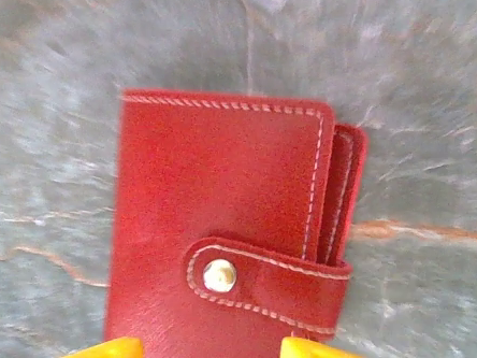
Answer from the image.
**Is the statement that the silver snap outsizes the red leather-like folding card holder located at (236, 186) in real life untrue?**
yes

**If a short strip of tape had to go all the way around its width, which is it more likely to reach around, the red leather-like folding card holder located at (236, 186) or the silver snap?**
the silver snap

